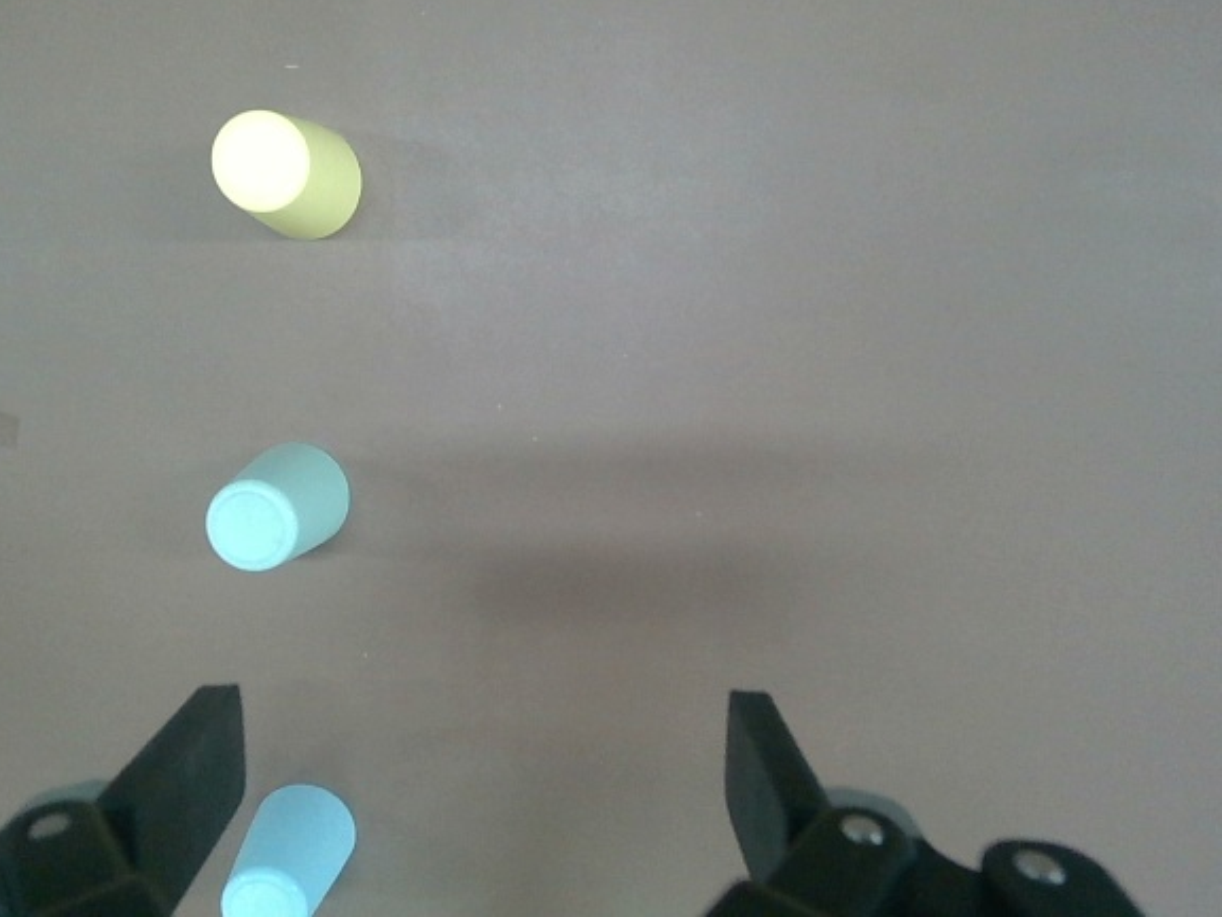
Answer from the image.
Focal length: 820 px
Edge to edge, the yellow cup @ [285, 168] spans 6.5 cm.
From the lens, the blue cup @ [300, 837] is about 55.6 cm away.
